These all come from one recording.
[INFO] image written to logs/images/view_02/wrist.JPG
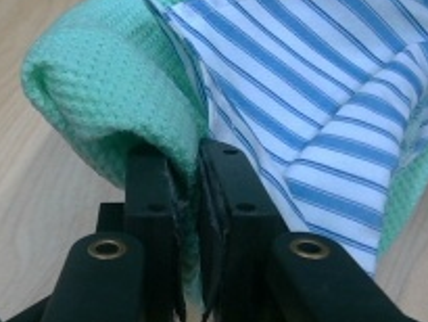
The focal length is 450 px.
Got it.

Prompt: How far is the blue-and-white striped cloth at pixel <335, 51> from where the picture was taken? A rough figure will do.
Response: About 5 inches

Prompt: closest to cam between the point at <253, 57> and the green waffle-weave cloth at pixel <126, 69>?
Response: The green waffle-weave cloth at pixel <126, 69>

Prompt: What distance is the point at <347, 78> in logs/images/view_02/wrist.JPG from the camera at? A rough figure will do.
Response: About 5 inches

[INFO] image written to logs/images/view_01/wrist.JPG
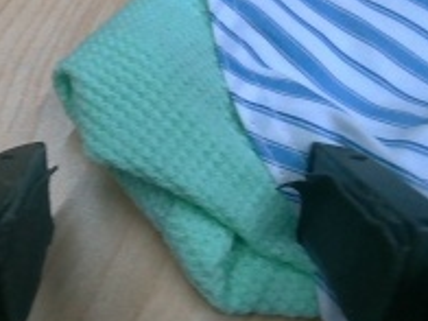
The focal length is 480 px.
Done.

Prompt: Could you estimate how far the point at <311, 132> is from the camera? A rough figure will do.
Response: About 4 inches

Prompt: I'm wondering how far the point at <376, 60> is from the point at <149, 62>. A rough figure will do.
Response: About 2 inches

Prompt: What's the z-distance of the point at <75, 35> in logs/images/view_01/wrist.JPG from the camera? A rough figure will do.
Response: About 5 inches

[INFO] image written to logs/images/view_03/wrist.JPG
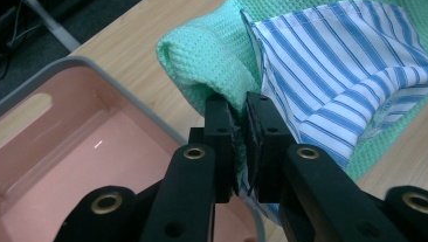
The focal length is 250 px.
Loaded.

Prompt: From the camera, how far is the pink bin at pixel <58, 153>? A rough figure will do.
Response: About 12 inches

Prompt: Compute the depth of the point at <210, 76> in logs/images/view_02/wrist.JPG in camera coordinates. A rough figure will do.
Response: About 5 inches

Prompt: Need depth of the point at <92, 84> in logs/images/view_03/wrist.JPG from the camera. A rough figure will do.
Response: About 12 inches

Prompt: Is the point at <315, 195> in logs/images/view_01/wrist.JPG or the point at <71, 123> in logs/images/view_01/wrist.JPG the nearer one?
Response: The point at <315, 195> in logs/images/view_01/wrist.JPG

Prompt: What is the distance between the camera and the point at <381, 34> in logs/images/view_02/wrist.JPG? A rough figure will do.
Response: About 6 inches

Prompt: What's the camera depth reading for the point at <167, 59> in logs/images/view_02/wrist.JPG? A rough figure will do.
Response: About 5 inches

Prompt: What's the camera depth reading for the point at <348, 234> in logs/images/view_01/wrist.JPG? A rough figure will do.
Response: About 3 inches

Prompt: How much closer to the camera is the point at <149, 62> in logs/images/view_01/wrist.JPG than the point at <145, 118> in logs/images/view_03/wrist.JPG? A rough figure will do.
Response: 6 inches

